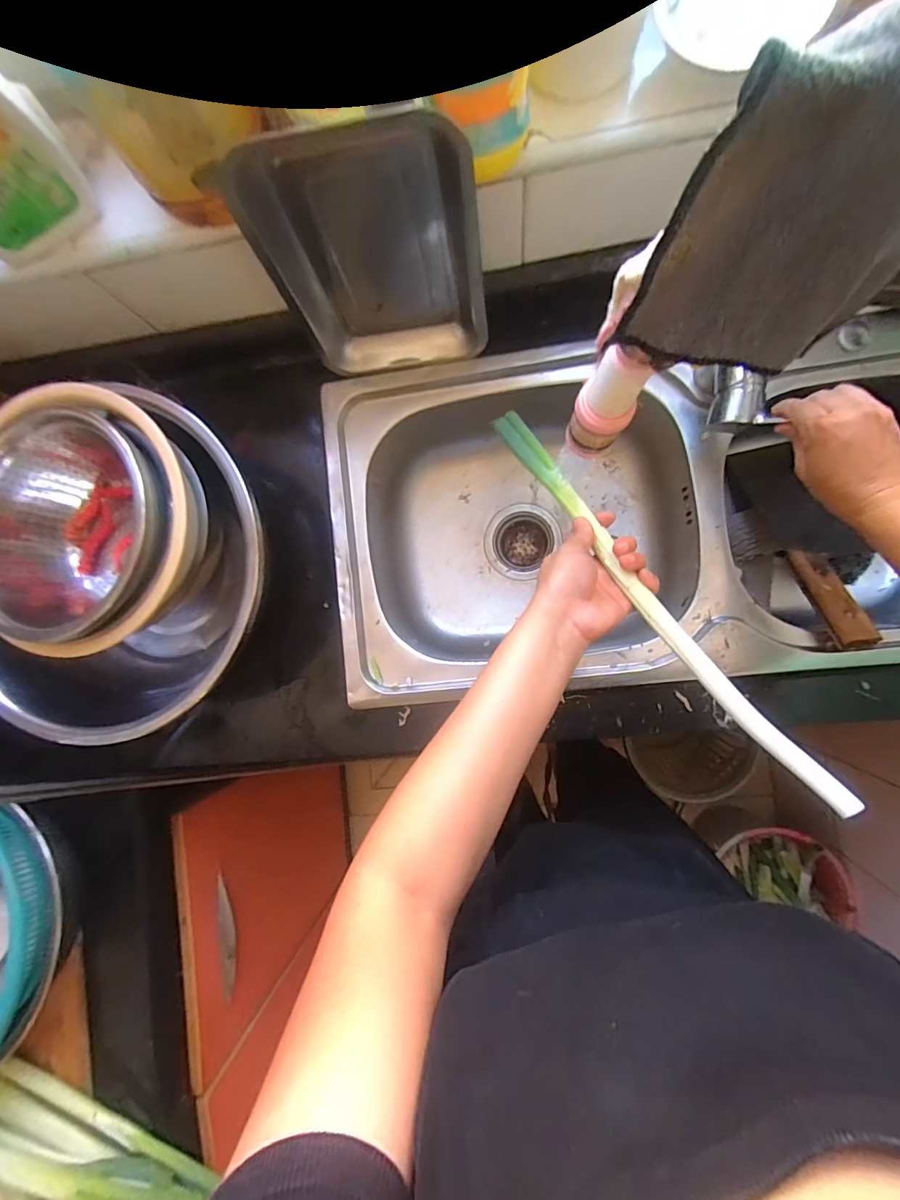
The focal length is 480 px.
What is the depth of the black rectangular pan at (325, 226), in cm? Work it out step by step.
Opposite edges: (197, 182), (475, 182)
Actual span ≈ 26.2 cm
Span in the image = 475 − 197 = 278 px
Depth = focal length × actual span / span in the image = 480 × 26.2 / 278 = 45.2 cm
